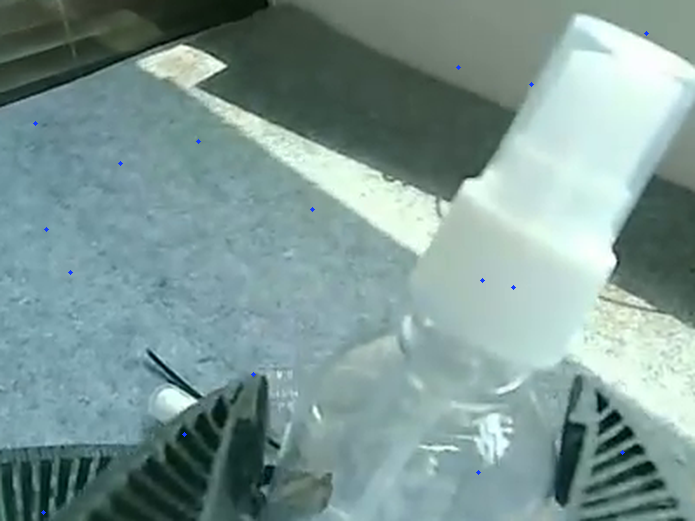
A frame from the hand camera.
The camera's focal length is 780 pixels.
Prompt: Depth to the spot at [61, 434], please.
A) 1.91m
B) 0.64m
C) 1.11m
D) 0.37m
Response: D) 0.37m

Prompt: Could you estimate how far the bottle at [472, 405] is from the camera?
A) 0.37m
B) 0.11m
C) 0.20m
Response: B) 0.11m

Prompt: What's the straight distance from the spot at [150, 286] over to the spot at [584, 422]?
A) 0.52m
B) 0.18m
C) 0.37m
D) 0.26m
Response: C) 0.37m

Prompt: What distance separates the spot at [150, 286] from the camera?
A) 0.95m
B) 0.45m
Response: B) 0.45m

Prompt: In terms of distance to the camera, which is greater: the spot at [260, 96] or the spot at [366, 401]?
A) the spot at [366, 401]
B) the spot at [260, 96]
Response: B) the spot at [260, 96]

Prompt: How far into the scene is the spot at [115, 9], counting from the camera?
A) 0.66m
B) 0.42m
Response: A) 0.66m

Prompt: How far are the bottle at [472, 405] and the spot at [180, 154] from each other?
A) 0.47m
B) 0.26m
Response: A) 0.47m

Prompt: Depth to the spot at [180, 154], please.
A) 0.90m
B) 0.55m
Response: B) 0.55m

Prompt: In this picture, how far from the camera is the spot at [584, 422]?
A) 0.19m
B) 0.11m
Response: B) 0.11m

